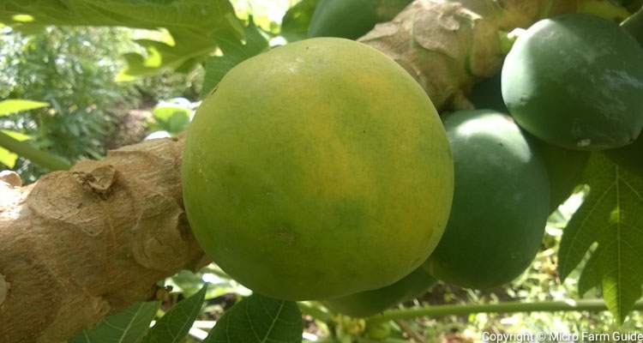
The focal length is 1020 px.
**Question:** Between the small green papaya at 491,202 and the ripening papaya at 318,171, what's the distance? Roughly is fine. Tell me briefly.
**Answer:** roughly 14cm

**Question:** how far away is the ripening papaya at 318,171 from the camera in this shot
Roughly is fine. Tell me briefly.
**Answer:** Close to 51cm.

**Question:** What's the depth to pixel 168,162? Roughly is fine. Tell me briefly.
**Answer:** Around 57cm.

